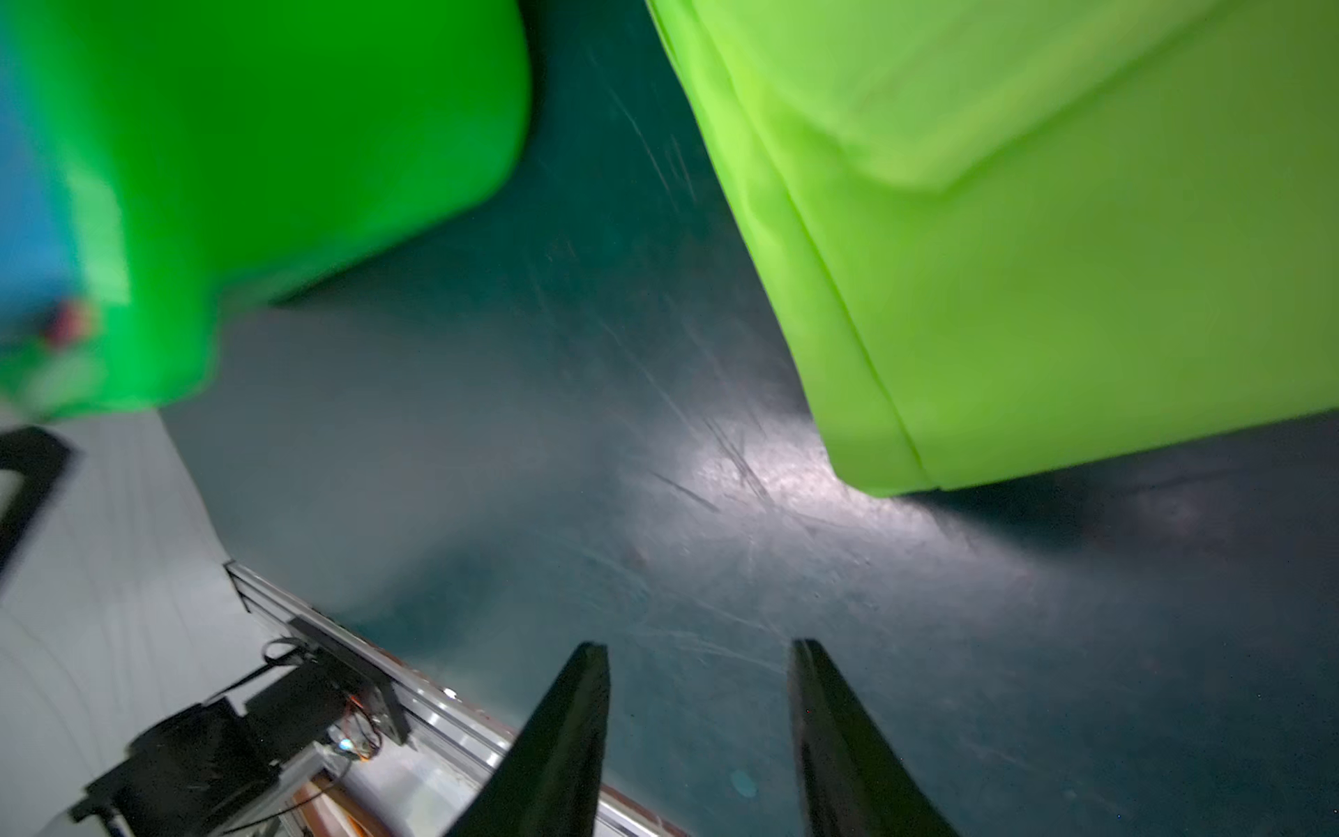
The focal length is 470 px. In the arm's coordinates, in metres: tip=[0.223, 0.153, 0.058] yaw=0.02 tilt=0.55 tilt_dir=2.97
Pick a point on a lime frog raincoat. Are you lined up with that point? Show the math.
Lime frog raincoat: at (1050, 253)
Spot straight below the gripper: (774, 535)
Offset right in the image ≈ 0.046 m
Offset up in the image ≈ 0.077 m
Image right, in the arm's axes = (cos(yaw), sin(yaw)) = (cos(0.02), sin(0.02)) = (1.000, 0.020)
Image up, in the arm's axes = (-sin(yaw), cos(yaw)) = (-0.020, 1.000)
Move = offset right × image right + offset up × image up = 0.046 × (1.000, 0.020) + 0.077 × (-0.020, 1.000) = (0.044, 0.078) m
New position = tip + move = (0.223, 0.153) + (0.044, 0.078) = (0.267, 0.231) m
Length of the move = √(0.044² + 0.078²) = 0.090 m
Lined up (within 0.02 m)? 0.090 ≥ 0.02, so no
